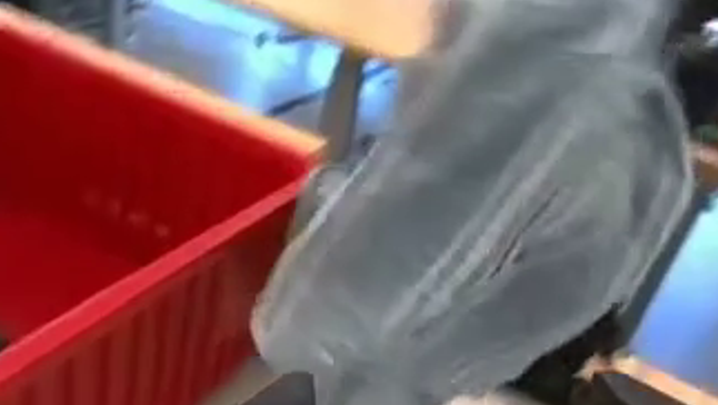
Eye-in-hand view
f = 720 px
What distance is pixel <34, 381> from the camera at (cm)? Approximately 40.6 centimeters
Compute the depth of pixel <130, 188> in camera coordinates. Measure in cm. Approximately 76.8 centimeters
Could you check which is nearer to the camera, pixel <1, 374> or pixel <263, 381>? Pixel <1, 374>
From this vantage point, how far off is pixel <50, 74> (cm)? Approximately 76.5 centimeters
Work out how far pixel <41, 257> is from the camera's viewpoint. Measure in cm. Approximately 78.9 centimeters
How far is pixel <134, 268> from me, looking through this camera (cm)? Approximately 79.9 centimeters
